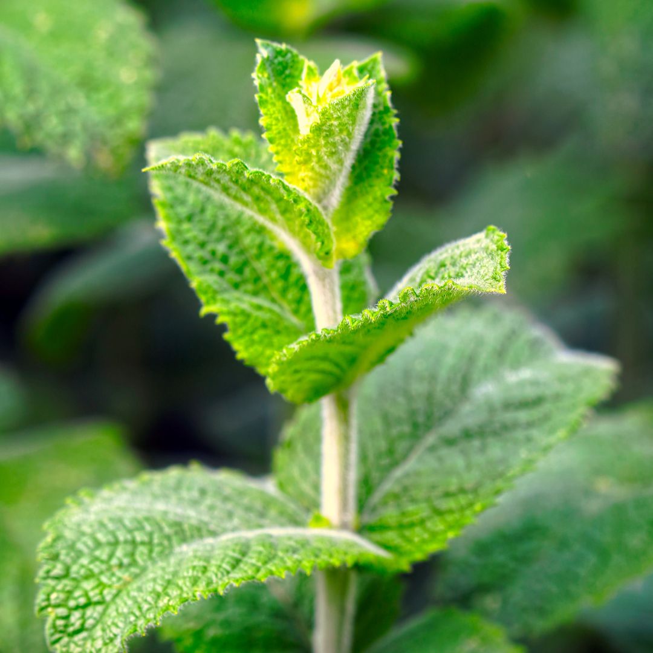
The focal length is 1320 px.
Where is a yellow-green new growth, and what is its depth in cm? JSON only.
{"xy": [320, 91], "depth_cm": 13.0}
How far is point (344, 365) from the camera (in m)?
0.14
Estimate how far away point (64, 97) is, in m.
0.19
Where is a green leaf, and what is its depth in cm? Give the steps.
Pixel: (450, 425)
Opposite edges: (309, 509), (601, 358)
Size in the image = sqrt((601 - 309)^2 + (509 - 358)^2) = 329 px
Real size ≈ 4.0 cm
Distance = focal length * real size / size in the image = 1320 * 4.0 / 329 = 16.0 cm
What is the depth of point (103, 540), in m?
0.13
